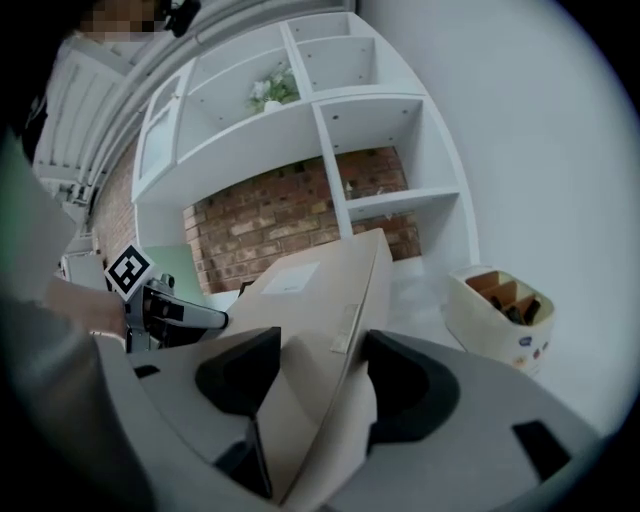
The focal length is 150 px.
the folder at column 310, row 290 depth - 0.12 m
camera-to-spot at column 187, row 286 distance - 0.53 m
real distance the folder at column 310, row 290 to the spot at column 278, row 219 - 0.52 m
larger camera distance the spot at column 420, row 257 or the spot at column 278, row 219 - the spot at column 278, row 219
